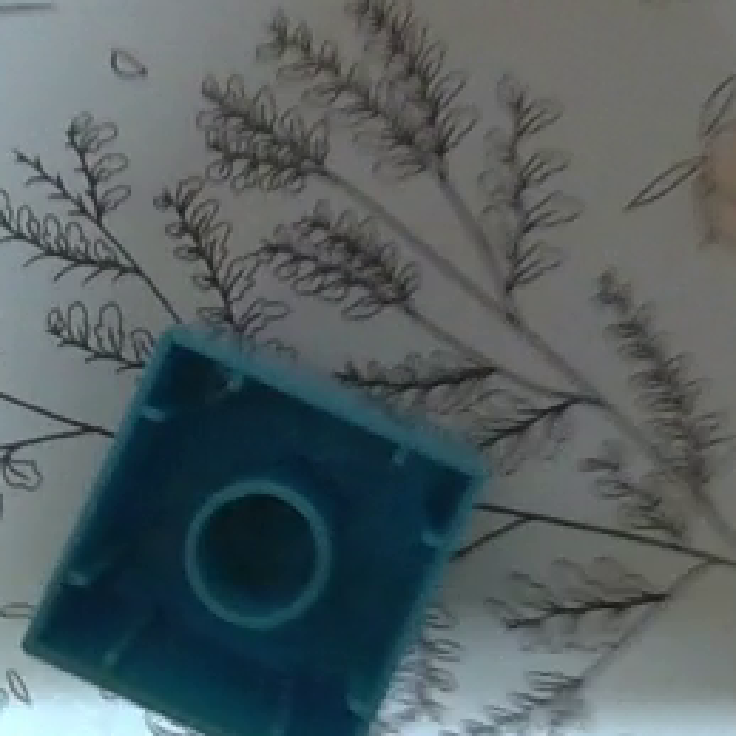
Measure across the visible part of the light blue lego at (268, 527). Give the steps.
Real span ≈ 3.2 cm
Edge pixels: (182, 717), (334, 384)
Apparent span = sqrt((334 - 182)^2 + (717 - 384)^2) = 366 px
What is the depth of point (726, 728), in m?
0.12
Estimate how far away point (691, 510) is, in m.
0.12
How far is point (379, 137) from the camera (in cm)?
12.1
